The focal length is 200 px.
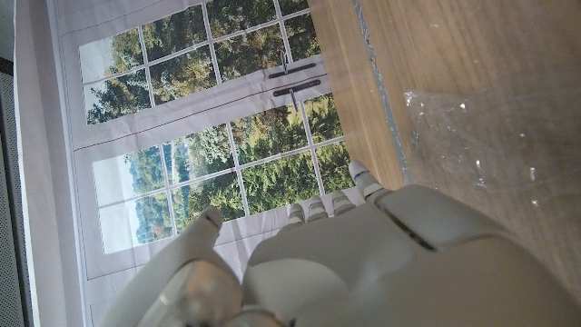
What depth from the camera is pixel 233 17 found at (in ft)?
1.836

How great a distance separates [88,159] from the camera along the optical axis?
563mm

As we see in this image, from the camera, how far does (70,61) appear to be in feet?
1.956

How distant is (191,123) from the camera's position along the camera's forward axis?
0.546 metres

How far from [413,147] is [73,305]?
836mm

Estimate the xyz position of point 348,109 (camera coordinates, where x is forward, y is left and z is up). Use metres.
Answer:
(0.410, -0.126, 0.111)

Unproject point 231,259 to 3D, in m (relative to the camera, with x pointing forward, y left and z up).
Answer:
(0.510, 0.139, -0.210)

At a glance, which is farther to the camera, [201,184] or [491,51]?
[201,184]

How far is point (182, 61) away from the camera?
563 millimetres

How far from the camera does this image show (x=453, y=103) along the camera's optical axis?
0.143 meters

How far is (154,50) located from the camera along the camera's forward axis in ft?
1.888

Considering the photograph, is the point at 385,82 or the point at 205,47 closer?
the point at 385,82

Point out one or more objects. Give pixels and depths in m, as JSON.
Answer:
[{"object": "wrap", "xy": [490, 136], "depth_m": 0.122}]

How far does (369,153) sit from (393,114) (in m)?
0.119

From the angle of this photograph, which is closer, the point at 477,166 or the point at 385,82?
the point at 477,166

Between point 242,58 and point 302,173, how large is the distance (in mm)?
326

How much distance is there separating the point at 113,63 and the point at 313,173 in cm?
64.5

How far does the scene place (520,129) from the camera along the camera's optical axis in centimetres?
10.5
